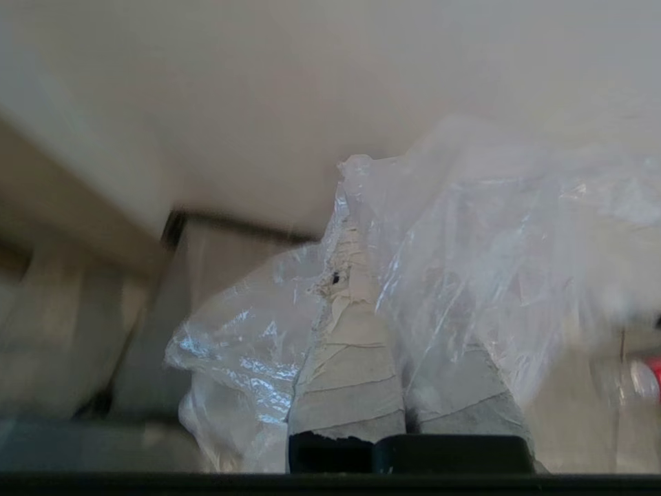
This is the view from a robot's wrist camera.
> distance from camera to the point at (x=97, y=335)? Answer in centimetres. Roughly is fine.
81 centimetres.
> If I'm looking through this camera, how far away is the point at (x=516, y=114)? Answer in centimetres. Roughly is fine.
36 centimetres.
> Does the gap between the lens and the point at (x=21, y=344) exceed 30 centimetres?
Yes.
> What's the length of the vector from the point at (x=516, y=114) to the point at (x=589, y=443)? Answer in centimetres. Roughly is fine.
58 centimetres.
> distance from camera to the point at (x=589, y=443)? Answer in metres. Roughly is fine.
0.67 metres.
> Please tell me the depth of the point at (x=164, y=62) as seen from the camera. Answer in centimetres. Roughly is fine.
44 centimetres.
